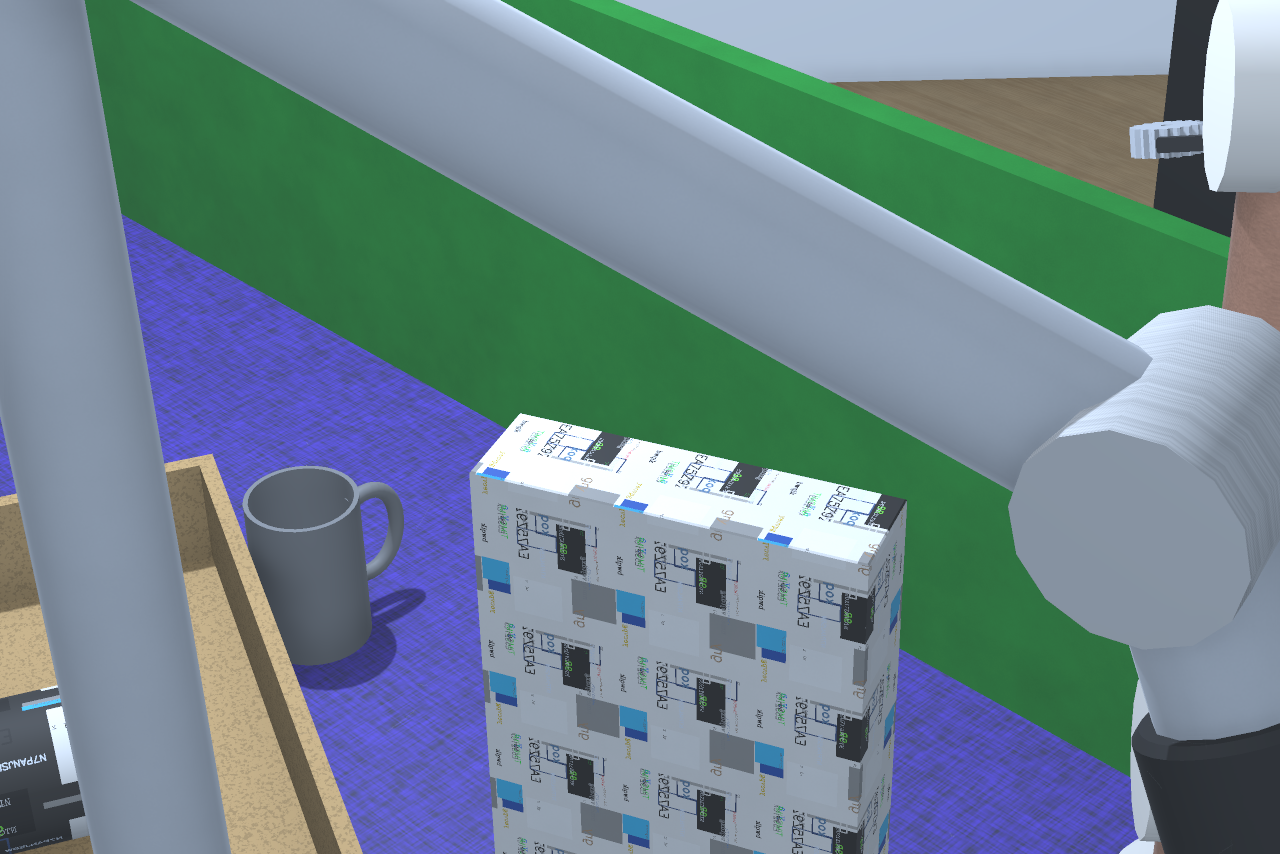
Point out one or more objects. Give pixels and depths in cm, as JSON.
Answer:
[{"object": "mug", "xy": [317, 559], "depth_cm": 141.5}]

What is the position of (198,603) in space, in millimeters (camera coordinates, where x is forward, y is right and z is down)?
(1505, -277, 111)

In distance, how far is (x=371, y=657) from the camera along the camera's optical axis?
1462mm

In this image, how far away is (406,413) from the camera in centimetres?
169.0

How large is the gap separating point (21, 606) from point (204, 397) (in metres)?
0.26

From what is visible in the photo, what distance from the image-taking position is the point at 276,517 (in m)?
1.47

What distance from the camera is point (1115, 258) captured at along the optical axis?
133.0 cm

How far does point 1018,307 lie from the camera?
67.0cm

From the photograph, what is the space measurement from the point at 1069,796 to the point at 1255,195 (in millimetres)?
452

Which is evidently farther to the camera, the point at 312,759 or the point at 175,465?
the point at 175,465

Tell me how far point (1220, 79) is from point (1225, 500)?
0.42 metres

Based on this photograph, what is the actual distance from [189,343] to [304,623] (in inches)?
15.87

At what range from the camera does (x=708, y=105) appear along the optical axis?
152.0 cm

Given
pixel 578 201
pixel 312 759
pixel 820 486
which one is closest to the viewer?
pixel 578 201

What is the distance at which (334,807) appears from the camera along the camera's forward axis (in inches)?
48.82

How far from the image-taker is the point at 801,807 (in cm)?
113.3

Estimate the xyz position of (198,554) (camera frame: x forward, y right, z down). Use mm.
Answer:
(1541, -284, 82)

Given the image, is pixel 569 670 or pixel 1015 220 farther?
pixel 1015 220
